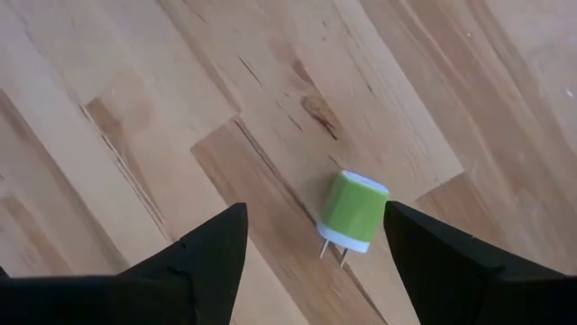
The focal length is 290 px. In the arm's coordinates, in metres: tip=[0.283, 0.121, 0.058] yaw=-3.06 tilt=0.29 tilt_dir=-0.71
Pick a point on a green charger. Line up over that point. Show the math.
Green charger: pixel (352, 218)
Where the gripper would land: (333, 186)
Gap right in the picture ≈ 0.011 m
Gap up in the picture ≈ -0.014 m
Picture right, in the arm's axes = (cos(yaw), sin(yaw)) = (cos(-3.06), sin(-3.06)) = (-0.997, -0.082)
Picture up, in the arm's axes = (-sin(yaw), cos(yaw)) = (0.082, -0.997)
Move = gap right × picture right + gap up × picture up = 0.011 × (-0.997, -0.082) + (-0.014) × (0.082, -0.997) = (-0.012, 0.013) m
Target = tip + move = (0.283, 0.121) + (-0.012, 0.013) = (0.271, 0.134) m
Distance to move = √((-0.012)² + 0.013²) = 0.018 m
Lined up already (within 0.02 m)? 0.018 < 0.02, so yes
